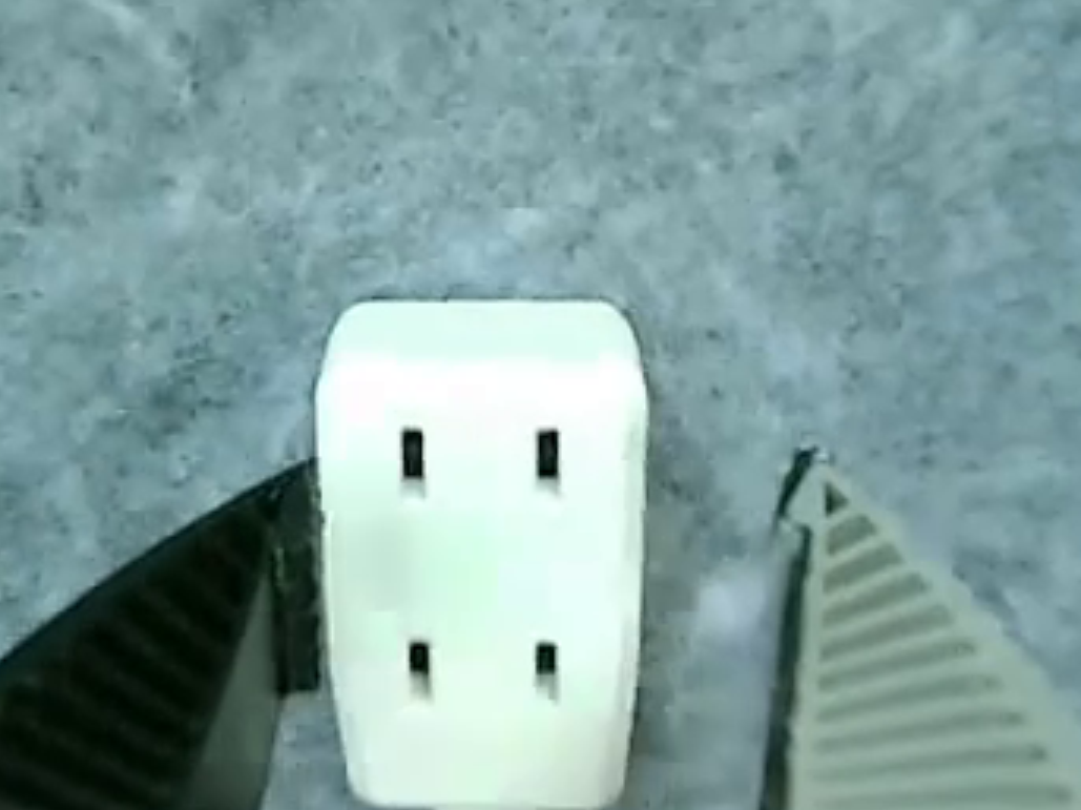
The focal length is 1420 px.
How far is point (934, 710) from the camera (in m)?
0.10
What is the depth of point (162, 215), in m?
0.14
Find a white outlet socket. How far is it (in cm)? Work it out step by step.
Pixel: (477, 562)
Edges: (323, 570), (641, 570)
Size in the image = 641 - 323 = 318 px
Real size ≈ 2.9 cm
Depth = focal length × real size / size in the image = 1420 × 2.9 / 318 = 12.9 cm
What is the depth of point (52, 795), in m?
0.09
